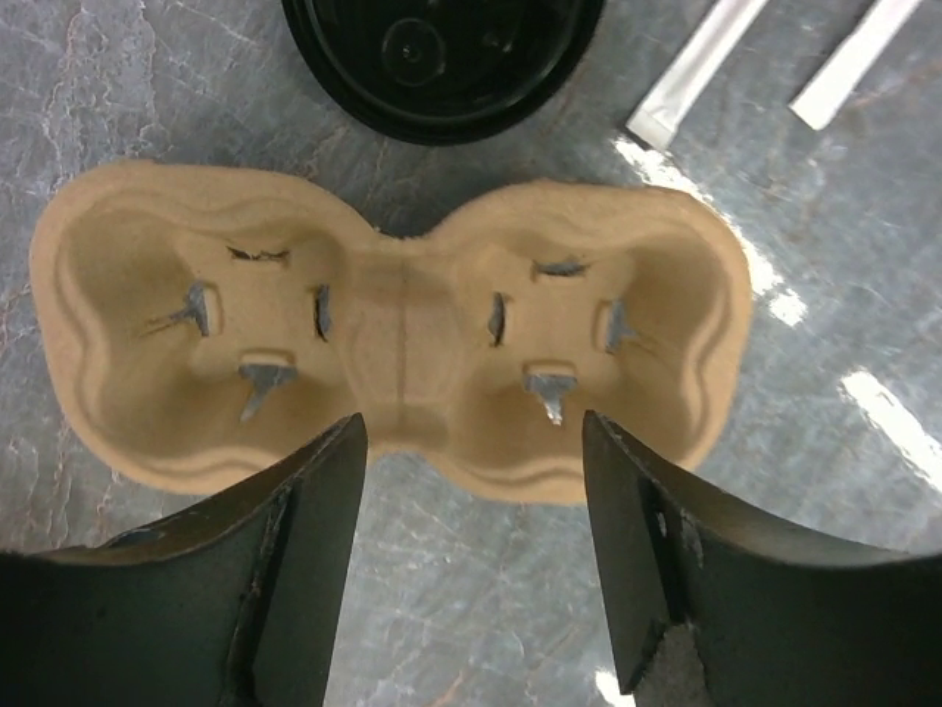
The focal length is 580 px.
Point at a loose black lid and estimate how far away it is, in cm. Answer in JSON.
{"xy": [442, 59], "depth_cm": 17.5}
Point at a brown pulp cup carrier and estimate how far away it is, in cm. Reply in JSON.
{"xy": [390, 339], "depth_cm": 17.4}
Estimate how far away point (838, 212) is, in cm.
21.1
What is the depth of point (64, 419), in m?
0.226
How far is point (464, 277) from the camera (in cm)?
18.5
